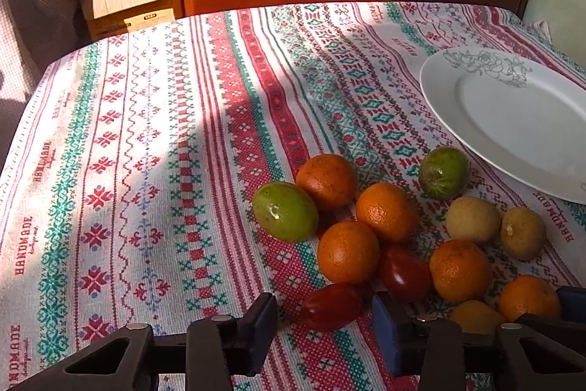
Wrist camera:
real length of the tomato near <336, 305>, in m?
0.028 m
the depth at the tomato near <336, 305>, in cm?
16.0 cm
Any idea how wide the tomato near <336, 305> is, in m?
0.019 m
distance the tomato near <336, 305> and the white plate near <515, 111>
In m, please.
0.227 m
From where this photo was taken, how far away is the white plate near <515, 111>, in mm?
283 mm
